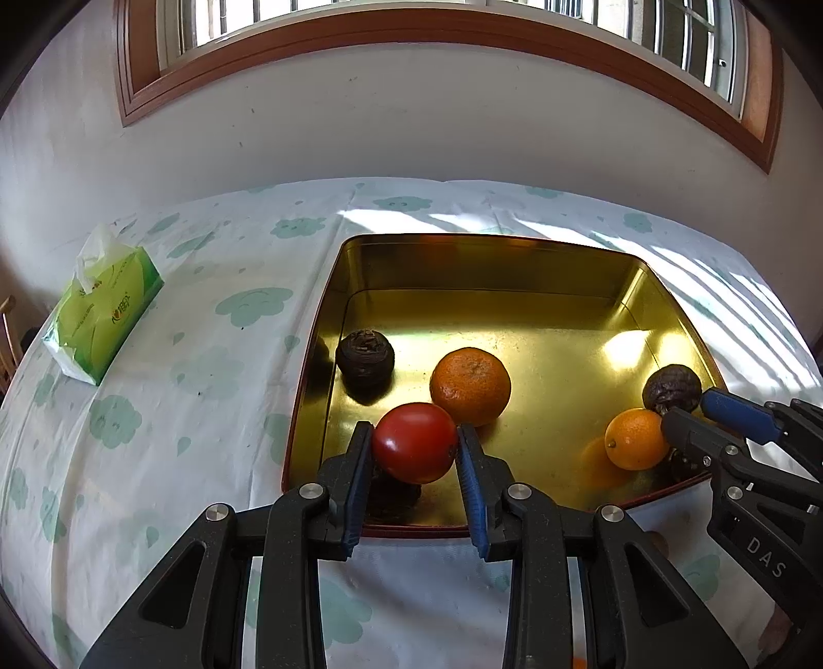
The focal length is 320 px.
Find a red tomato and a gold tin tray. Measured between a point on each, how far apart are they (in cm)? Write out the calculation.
Red tomato: pixel (415, 437), depth ≈ 10.3 cm
Gold tin tray: pixel (578, 323), depth ≈ 21.9 cm
Difference in the image plane ≈ 13.5 cm
Depth difference = 21.9 − 10.3 = 11.6 cm
Distance = √(difference in the image plane² + depth difference²) = √(13.5² + 11.6²) = 17.8 cm
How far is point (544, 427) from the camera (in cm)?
16.6
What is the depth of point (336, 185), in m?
0.385
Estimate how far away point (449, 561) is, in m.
0.121
